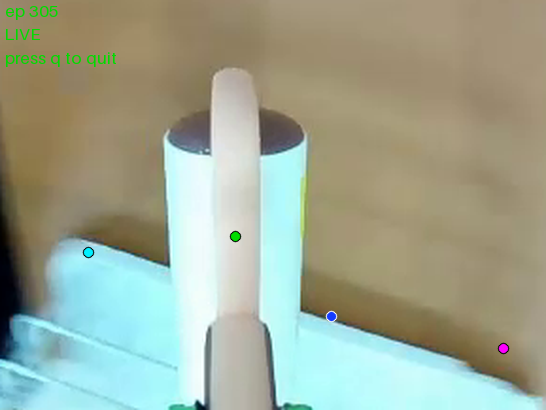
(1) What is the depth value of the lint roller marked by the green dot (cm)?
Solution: The distance between the lens and the lint roller marked by the green dot is 17.5 centimetres.
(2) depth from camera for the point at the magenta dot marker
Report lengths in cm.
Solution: The camera's distance to the point at the magenta dot marker comes out to 37.5 centimetres.
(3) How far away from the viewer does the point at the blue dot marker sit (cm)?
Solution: Looking through the camera, the point at the blue dot marker is about 41.1 centimetres away.
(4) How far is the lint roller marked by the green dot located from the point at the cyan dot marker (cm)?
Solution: The 3D distance between the lint roller marked by the green dot and the point at the cyan dot marker comes to 28.6 centimetres.
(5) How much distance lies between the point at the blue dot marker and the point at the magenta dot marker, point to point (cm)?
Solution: The estimated distance from the point at the magenta dot marker to the point at the blue dot marker is 10.5 centimetres.
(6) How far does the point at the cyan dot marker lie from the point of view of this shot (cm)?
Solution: From the lens, the point at the cyan dot marker is about 43.8 centimetres away.
